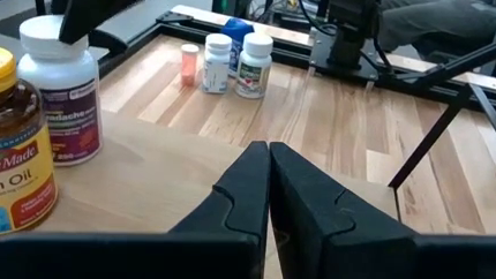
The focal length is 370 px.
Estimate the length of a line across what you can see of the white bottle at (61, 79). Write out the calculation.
Physical span ≈ 13.6 cm
Edge pixels: (36, 17), (92, 156)
Span in pixels = √((92 − 36)² + (156 − 17)²) = 150 px
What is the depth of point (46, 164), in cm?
28.1
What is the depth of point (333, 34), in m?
0.726
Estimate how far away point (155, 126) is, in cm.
42.0
